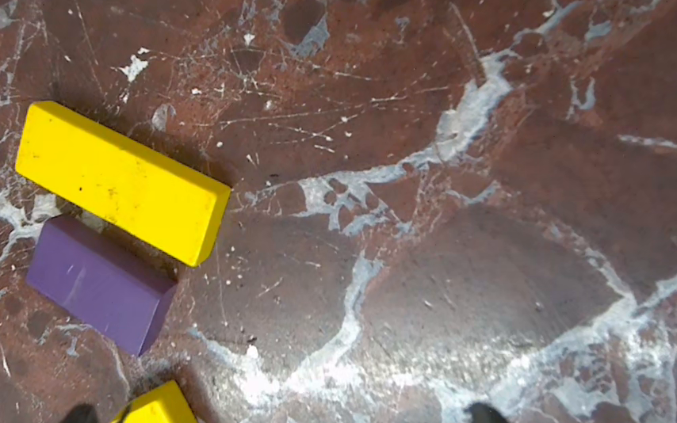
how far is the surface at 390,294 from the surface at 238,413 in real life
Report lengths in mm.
about 84 mm

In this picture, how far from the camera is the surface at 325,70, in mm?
about 196 mm

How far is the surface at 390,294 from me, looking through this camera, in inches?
about 8.3 in

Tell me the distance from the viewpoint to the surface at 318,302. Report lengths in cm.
about 21.9 cm

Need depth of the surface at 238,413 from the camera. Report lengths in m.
about 0.239 m

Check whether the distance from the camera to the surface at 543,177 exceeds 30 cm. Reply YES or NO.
NO

